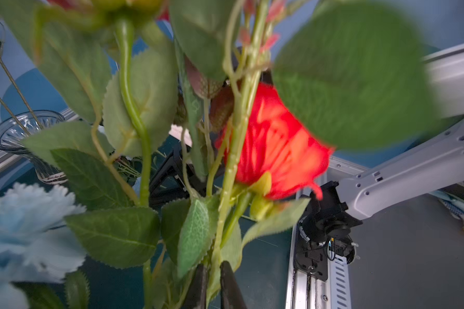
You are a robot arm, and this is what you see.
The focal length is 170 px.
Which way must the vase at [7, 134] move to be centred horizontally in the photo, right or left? Right.
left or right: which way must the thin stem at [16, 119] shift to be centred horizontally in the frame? Right.
